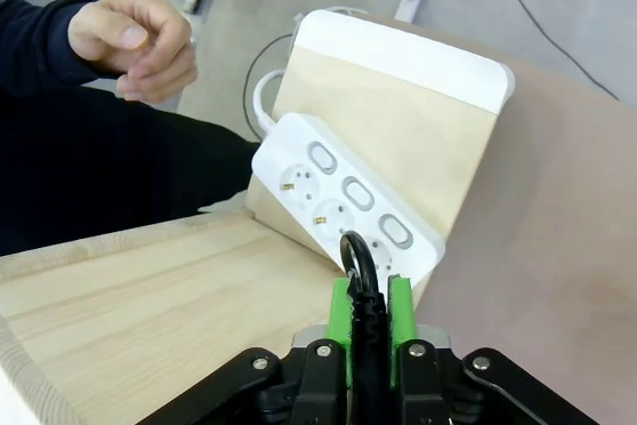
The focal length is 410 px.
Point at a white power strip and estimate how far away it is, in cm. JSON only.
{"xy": [333, 194], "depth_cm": 33.8}
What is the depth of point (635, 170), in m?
0.320
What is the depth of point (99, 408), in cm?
13.8
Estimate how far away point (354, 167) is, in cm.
33.0
